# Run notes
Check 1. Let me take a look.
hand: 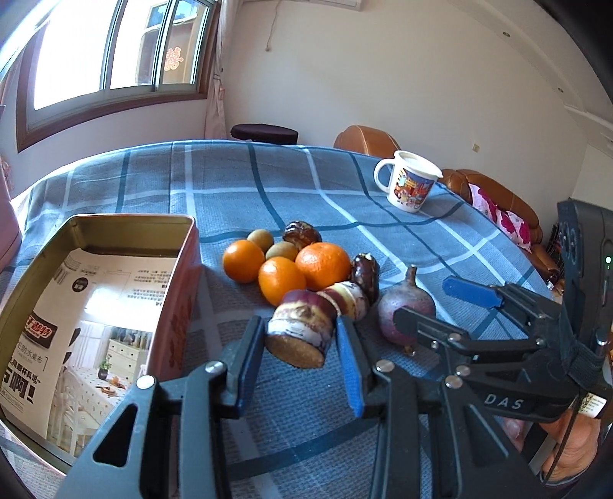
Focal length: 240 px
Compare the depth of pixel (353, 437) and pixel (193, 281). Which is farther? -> Pixel (193, 281)
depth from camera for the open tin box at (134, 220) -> About 16.6 cm
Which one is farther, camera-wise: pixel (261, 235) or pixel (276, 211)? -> Pixel (276, 211)
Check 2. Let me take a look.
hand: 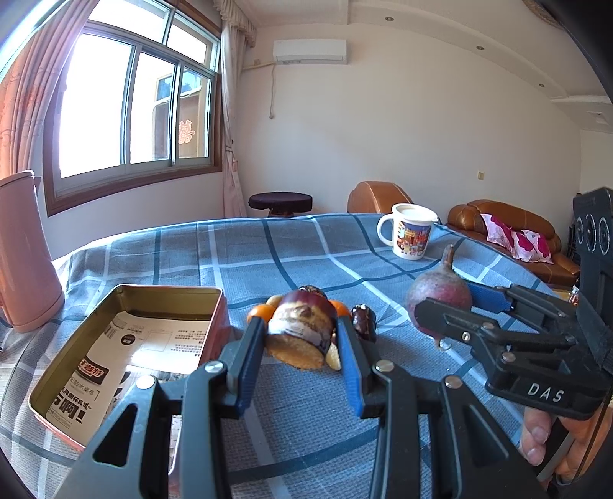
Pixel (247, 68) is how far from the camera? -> About 191.8 cm
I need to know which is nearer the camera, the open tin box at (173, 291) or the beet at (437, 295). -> The beet
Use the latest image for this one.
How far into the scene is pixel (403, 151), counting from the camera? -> About 212.9 cm
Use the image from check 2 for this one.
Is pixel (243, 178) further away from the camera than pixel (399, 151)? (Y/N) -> Y
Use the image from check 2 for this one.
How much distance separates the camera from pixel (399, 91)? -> About 185.1 cm
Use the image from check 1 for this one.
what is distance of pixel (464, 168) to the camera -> About 212.5 cm
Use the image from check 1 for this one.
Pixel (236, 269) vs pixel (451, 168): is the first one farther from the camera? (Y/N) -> N
